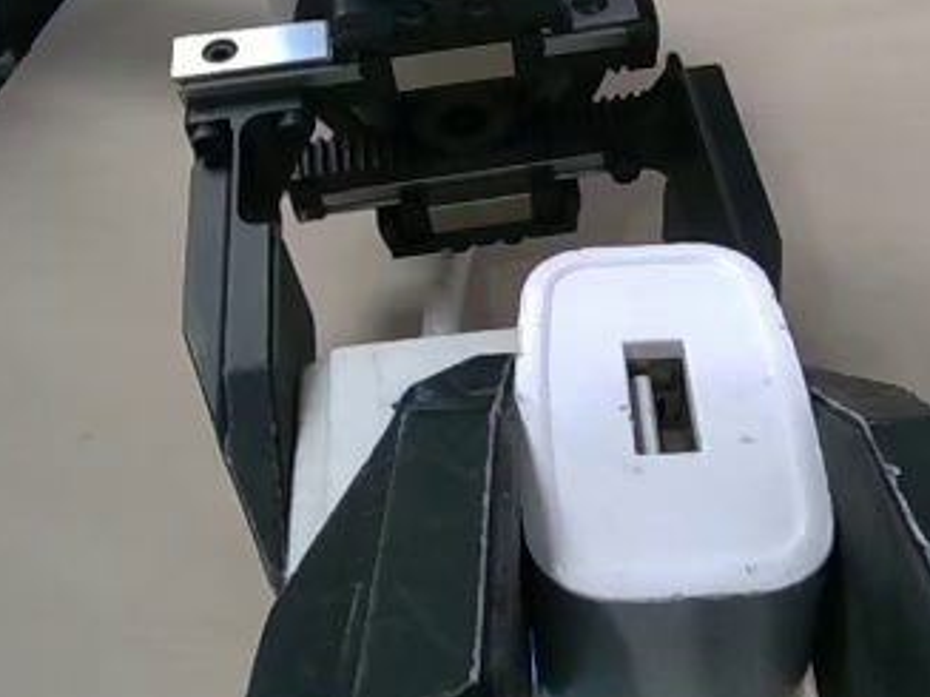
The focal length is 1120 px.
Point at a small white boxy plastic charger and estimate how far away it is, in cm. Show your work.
Position in the image: (675, 485)
Edges: (535, 570), (827, 551)
Size in the image = √((827 − 535)² + (570 − 551)²) = 293 px
True size ≈ 2.0 cm
Distance = focal length × true size / size in the image = 1120 × 2.0 / 293 = 7.6 cm
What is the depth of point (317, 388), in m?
0.149
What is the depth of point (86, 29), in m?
0.321
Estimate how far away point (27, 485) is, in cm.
18.3
